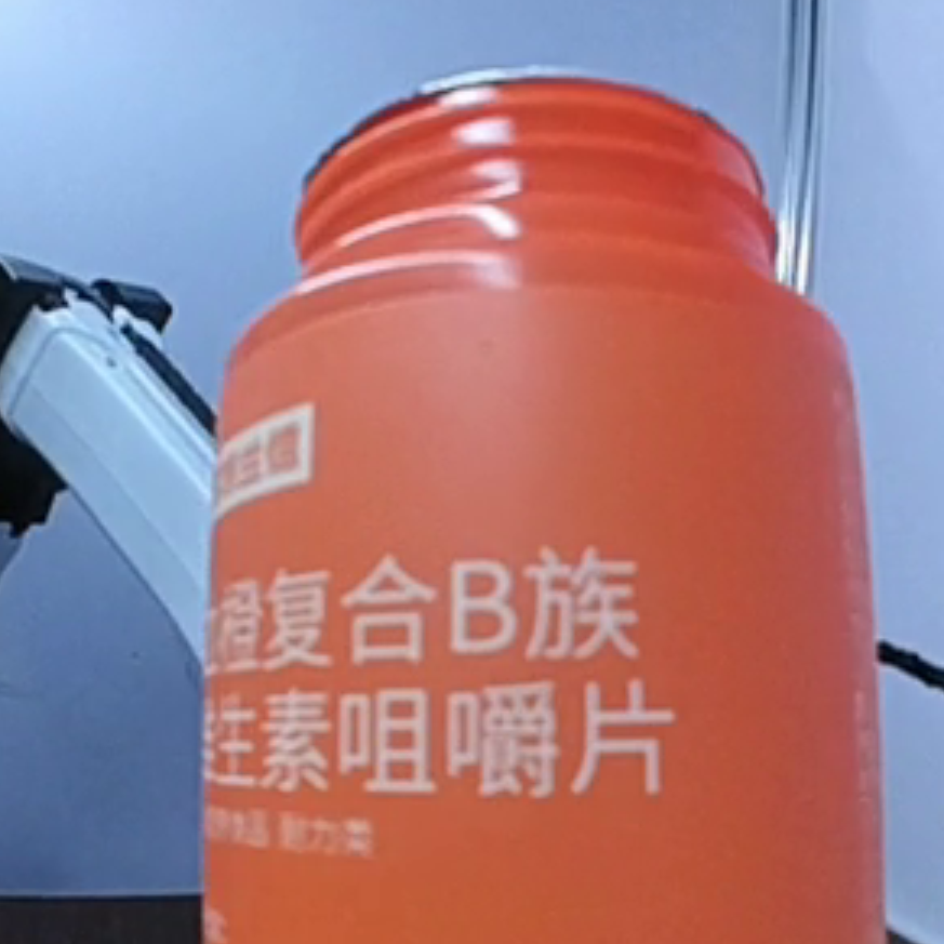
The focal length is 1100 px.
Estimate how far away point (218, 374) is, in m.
0.806
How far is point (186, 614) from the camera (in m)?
0.362
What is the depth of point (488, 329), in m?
0.066
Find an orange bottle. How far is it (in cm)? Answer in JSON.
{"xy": [549, 896], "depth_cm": 5.7}
